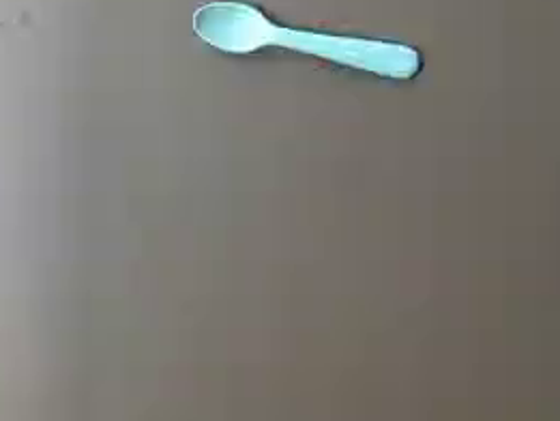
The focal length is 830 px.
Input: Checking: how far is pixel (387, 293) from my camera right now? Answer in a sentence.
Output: The camera is 61.9 centimeters from pixel (387, 293).
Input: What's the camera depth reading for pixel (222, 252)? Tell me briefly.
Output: Roughly 60.6 centimeters from the viewpoint.
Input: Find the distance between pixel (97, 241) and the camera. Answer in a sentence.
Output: That's 59.9 centimeters.
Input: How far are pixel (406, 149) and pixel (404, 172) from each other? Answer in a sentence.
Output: The distance is about 1.7 centimeters.
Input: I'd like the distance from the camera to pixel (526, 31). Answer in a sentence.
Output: The camera is 58.9 centimeters from pixel (526, 31).
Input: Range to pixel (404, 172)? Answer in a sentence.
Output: The depth is 60.3 centimeters.
